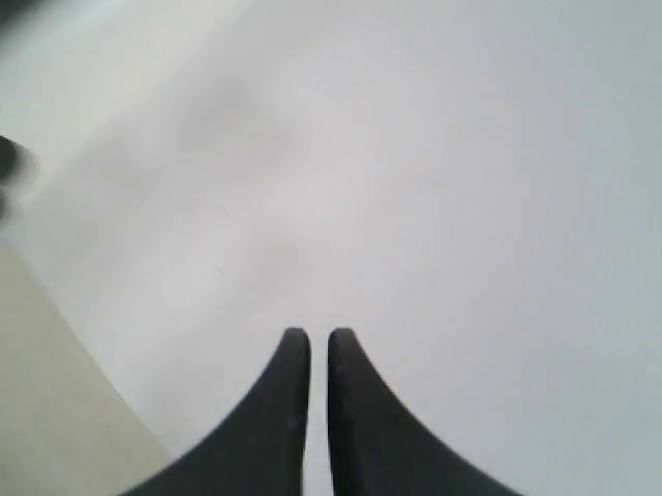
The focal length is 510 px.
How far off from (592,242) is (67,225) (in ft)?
3.41

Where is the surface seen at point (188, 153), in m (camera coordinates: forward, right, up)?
(1.073, -0.296, 0.151)

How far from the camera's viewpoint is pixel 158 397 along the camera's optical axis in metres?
0.99

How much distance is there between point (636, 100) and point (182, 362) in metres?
0.92

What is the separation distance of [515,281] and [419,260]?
0.16 m

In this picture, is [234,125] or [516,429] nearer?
[516,429]

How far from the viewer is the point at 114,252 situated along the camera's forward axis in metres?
1.08

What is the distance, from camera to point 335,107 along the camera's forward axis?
997mm

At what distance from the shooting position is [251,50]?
42.40 inches

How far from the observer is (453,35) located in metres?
0.96

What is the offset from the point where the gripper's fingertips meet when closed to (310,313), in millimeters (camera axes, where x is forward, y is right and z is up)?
(808, -34, -129)

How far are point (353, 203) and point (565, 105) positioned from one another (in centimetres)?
39.8

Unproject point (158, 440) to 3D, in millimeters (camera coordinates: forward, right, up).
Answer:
(970, -322, -407)

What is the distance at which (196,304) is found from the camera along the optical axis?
39.29 inches

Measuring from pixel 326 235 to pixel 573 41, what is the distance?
54.9 cm

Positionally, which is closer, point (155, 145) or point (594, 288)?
point (594, 288)

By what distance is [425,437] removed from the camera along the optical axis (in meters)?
0.07

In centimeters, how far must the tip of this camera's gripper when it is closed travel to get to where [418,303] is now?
77.8

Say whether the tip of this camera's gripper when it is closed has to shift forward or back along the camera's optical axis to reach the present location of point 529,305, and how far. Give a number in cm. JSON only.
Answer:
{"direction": "forward", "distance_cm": 70.3}

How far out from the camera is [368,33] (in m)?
1.01

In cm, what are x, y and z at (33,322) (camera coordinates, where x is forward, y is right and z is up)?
(106.5, -61.2, -20.2)

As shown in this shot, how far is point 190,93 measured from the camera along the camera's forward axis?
1097 millimetres

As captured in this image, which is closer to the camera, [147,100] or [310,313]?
[310,313]

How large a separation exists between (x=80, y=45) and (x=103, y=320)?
555mm

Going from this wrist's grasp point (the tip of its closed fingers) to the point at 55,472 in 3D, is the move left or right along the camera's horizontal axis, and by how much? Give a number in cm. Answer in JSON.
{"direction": "left", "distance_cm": 40.7}
